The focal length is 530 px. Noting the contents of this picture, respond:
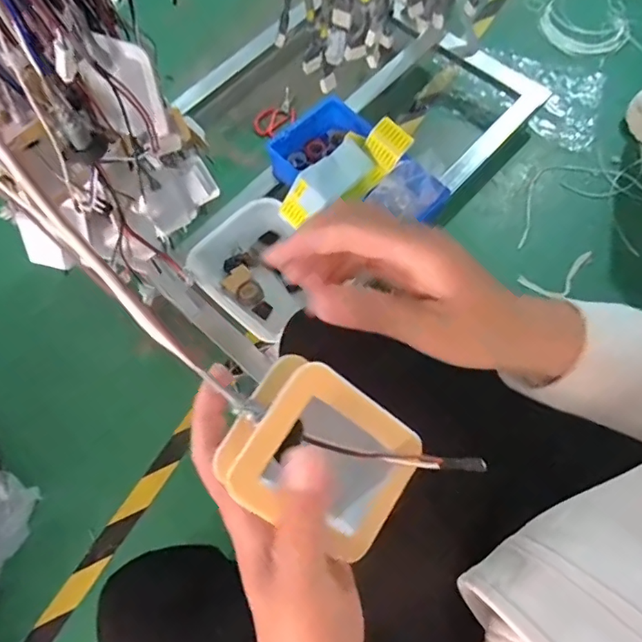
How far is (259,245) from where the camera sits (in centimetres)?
118.0

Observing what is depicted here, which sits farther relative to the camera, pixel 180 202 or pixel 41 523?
pixel 41 523

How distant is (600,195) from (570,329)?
1.102 m

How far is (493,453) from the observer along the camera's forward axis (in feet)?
1.280

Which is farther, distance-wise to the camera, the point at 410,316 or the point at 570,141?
the point at 570,141

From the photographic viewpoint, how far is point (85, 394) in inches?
44.46

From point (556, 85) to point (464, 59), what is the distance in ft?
0.877

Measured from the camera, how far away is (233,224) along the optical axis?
3.744ft

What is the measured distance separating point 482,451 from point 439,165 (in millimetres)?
1143

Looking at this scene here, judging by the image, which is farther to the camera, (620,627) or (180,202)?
(180,202)

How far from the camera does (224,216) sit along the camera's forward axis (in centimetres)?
113.0

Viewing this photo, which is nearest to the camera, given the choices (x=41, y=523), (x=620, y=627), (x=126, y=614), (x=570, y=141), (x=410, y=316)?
(x=620, y=627)

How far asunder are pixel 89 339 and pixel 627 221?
1.246 metres

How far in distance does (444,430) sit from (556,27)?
1.544 m

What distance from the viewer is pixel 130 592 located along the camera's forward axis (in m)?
0.584

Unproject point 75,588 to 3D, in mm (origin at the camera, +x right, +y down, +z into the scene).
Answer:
(-470, 512, 1008)

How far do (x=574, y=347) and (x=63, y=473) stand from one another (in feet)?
3.420

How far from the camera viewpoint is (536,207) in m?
1.233

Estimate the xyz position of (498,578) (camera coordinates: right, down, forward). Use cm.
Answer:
(8.4, 12.1, 24.8)

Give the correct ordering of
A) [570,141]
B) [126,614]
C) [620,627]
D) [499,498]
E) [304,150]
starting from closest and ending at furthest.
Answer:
[620,627] < [499,498] < [126,614] < [304,150] < [570,141]

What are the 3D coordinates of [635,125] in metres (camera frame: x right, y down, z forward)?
(0.773, -0.479, 1.293)

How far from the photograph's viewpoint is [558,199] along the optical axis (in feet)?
4.030

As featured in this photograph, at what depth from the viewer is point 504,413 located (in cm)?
38.1
